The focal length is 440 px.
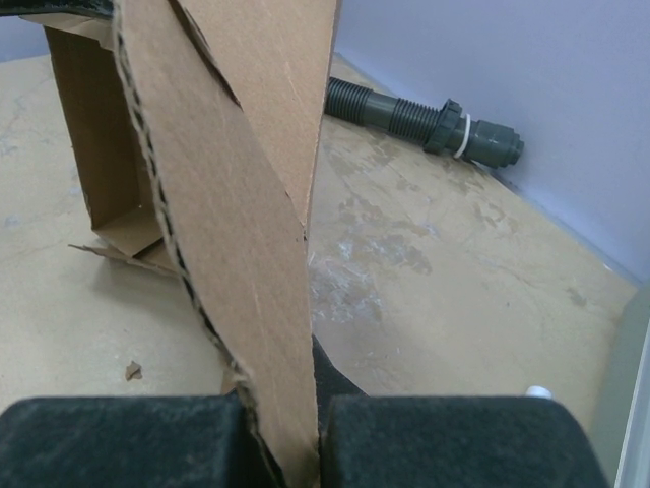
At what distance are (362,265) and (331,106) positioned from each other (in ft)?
0.846

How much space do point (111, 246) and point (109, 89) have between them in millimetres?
147

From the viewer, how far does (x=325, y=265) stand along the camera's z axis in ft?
1.452

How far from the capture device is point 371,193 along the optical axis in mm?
521

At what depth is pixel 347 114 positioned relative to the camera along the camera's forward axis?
0.596 metres

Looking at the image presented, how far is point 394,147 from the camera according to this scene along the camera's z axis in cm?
58.6

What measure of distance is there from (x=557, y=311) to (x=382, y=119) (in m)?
0.307

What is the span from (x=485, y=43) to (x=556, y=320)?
1.141 feet

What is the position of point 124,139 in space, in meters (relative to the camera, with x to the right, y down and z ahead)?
(-0.181, -0.094, 0.389)

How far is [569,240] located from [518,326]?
15.2 centimetres

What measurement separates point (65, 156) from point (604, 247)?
0.632 meters

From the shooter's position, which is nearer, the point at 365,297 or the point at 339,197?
the point at 365,297

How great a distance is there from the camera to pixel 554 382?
388mm

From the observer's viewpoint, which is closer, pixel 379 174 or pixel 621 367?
pixel 621 367

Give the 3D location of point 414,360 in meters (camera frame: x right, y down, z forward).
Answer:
(0.078, 0.101, 0.386)

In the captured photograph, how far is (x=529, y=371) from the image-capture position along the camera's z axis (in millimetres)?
392

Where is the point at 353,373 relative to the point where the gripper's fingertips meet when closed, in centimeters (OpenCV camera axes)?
(3.3, 8.0, 22.3)

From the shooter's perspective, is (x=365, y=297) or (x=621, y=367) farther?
(x=365, y=297)

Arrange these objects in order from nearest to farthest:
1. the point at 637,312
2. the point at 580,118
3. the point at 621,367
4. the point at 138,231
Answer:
the point at 621,367 < the point at 637,312 < the point at 138,231 < the point at 580,118

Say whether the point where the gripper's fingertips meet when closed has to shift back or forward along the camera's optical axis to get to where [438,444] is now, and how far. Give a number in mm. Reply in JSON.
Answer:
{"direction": "back", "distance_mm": 116}

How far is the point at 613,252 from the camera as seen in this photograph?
509 mm

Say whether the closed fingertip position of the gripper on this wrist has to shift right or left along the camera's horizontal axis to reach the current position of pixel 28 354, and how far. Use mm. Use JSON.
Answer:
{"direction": "left", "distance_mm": 231}

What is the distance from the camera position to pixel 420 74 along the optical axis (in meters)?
0.655

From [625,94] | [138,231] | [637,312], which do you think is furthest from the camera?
[625,94]

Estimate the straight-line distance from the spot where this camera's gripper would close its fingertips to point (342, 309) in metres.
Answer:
0.266

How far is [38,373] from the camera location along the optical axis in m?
0.334

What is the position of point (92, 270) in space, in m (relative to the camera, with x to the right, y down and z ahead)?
(-0.218, 0.025, 0.402)
